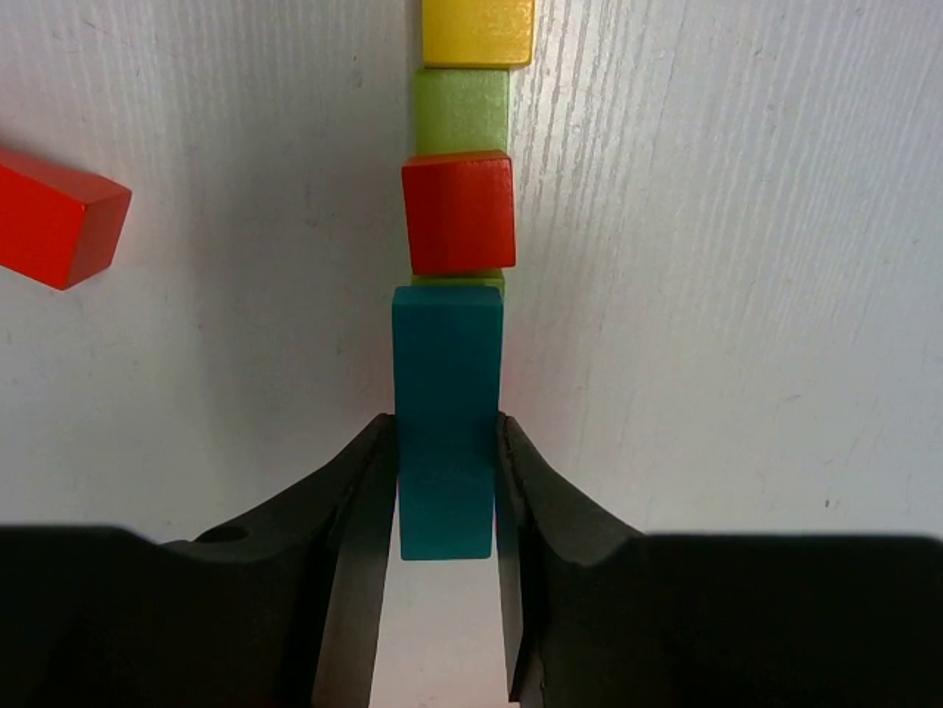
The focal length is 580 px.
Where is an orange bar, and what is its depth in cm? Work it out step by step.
Position in the image: (56, 213)
Endpoints: (32, 280), (67, 167)
Apparent span = √((67 − 32)² + (280 − 167)²) = 118 px
Physical span ≈ 3.1 cm
Depth = focal length × physical span ÷ apparent span = 580 × 3.1 ÷ 118 = 15.2 cm
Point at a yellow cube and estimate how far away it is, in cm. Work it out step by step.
Position in the image: (478, 30)
Endpoints: (422, 34), (534, 34)
Apparent span = 534 − 422 = 112 px
Physical span ≈ 2.5 cm
Depth = focal length × physical span ÷ apparent span = 580 × 2.5 ÷ 112 = 12.9 cm
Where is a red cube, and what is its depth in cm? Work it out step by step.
Position in the image: (458, 213)
Endpoints: (406, 217), (513, 209)
Apparent span = √((513 − 406)² + (217 − 209)²) = 107 px
Physical span ≈ 2.5 cm
Depth = focal length × physical span ÷ apparent span = 580 × 2.5 ÷ 107 = 13.6 cm
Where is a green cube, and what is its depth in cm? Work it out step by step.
Position in the image: (460, 111)
Endpoints: (413, 112), (507, 112)
Apparent span = 507 − 413 = 94 px
Physical span ≈ 2.4 cm
Depth = focal length × physical span ÷ apparent span = 580 × 2.4 ÷ 94 = 14.8 cm
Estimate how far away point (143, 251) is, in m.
0.17
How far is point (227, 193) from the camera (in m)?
0.16
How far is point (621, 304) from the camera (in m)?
0.18
